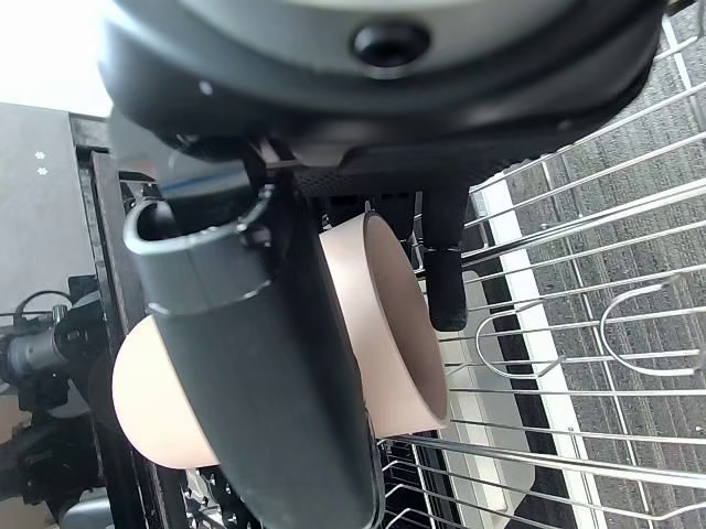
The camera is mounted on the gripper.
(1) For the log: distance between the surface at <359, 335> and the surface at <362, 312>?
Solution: Approximately 0.6 cm.
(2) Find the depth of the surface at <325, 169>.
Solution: Close to 6.3 cm.
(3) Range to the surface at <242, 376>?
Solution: Somewhere near 6.2 cm.
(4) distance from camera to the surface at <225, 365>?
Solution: Looks like 6.1 cm.
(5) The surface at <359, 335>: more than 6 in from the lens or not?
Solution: nope
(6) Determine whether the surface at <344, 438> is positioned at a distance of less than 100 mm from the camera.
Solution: yep
